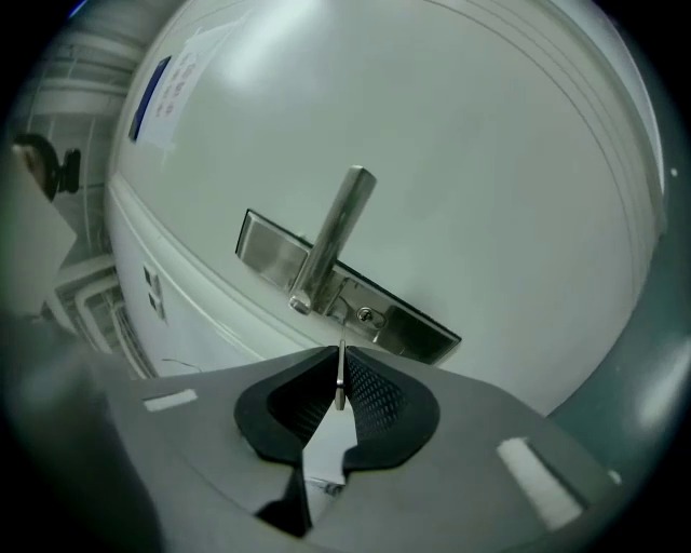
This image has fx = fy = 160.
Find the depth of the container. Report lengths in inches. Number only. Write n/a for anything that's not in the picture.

n/a

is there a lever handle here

yes

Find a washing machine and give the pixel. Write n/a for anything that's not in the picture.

n/a

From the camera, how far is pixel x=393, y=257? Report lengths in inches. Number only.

6.6

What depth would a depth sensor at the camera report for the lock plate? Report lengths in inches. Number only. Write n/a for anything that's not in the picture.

7.3

